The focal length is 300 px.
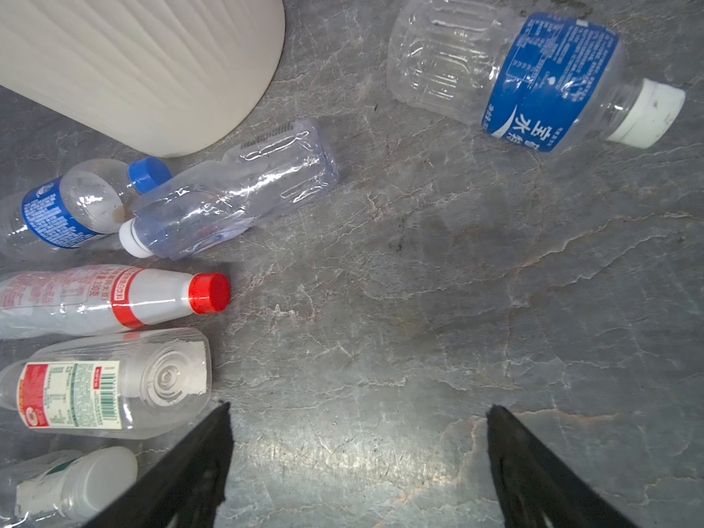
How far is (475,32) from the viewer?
0.17m

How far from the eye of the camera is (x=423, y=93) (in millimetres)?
195

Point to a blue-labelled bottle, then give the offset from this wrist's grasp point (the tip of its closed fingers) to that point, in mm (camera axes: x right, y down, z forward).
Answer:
(539, 77), offset (100, -142, 59)

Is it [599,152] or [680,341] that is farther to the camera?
[599,152]

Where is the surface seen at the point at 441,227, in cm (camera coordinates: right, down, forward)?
(6.6, -2.6, 21.6)

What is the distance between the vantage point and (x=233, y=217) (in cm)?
22.1

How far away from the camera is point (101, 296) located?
232 millimetres

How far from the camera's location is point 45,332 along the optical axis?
0.837 feet

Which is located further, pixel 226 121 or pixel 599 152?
pixel 226 121

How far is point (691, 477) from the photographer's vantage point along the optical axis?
159 millimetres

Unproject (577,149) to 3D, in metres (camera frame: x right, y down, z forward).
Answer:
(0.155, -0.074, 0.198)

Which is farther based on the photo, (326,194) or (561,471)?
(326,194)

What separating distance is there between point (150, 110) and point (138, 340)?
0.535ft

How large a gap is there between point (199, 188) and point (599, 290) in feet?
0.91

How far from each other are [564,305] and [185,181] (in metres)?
0.28

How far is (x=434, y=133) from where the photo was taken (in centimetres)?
22.8

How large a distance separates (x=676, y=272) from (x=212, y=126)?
35.5cm

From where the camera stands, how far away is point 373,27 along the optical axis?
25.9cm
